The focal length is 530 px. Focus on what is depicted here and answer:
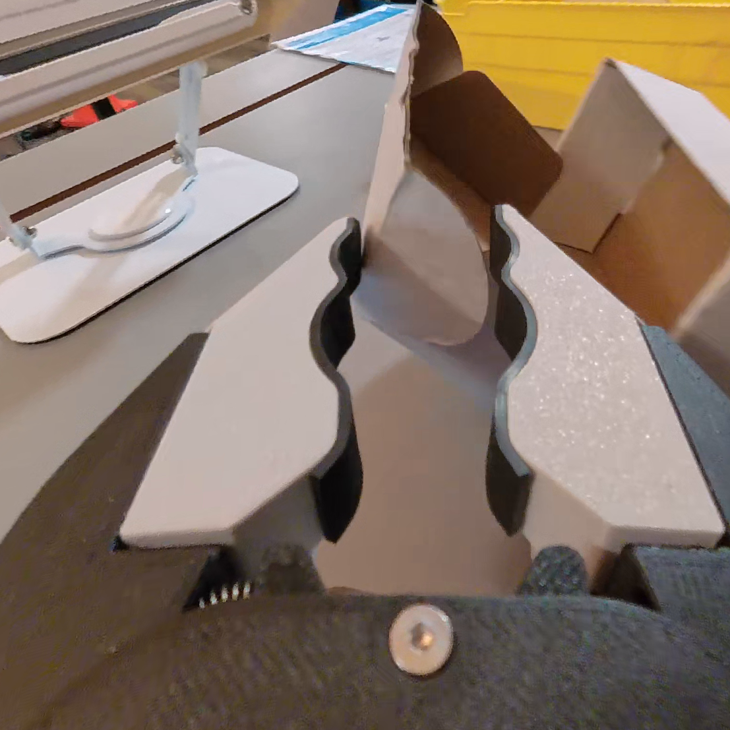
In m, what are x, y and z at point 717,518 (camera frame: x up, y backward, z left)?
(-0.018, -0.064, -0.044)

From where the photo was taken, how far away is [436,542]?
214 mm

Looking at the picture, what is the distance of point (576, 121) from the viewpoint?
234 millimetres

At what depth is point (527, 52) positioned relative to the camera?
14.37 inches

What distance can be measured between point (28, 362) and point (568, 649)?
0.36m

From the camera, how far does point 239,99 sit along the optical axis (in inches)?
23.78

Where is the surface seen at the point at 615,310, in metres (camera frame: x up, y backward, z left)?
(0.011, -0.094, -0.048)

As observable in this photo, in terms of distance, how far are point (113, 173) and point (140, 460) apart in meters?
0.53

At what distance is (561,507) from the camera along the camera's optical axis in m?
0.07

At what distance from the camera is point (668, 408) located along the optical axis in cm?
7.6

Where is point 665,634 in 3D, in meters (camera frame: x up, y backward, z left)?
(-0.025, -0.052, -0.029)

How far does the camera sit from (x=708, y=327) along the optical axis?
5.21 inches

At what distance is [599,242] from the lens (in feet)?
0.84

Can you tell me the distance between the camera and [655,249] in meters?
0.22

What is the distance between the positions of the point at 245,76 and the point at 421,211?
2.191 ft

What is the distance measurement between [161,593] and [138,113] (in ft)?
2.31
